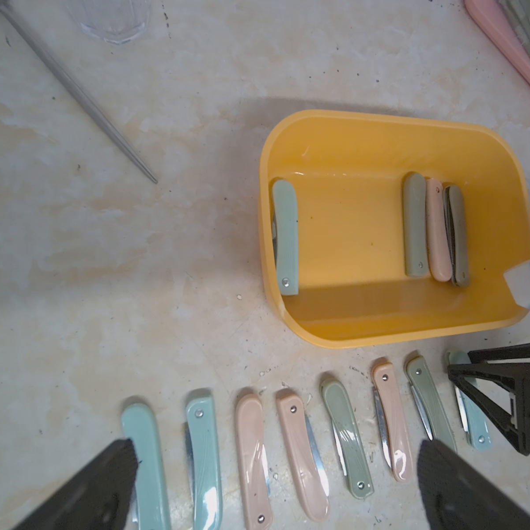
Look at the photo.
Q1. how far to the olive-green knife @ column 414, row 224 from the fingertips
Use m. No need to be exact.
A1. 0.26 m, roughly.

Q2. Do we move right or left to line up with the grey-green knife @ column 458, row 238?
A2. Easy: right.

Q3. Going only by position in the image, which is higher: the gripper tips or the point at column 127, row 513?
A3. In the image, the gripper tips appear higher than the point at column 127, row 513.

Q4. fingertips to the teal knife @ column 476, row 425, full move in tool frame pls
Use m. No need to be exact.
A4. Move 0.21 m right, 0.16 m down and 0.13 m forward.

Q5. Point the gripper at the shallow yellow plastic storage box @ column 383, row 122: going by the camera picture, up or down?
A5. Up, in the camera frame.

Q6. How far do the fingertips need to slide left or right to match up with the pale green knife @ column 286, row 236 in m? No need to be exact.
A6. Should be 0.02 m right.

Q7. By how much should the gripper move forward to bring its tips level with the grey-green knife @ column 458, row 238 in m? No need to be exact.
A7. 0.22 m along the approach axis.

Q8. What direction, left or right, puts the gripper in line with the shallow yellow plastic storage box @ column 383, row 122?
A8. Hmm, right.

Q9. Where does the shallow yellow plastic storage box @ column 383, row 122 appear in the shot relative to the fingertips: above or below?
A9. The shallow yellow plastic storage box @ column 383, row 122 appears above the fingertips in the shot.

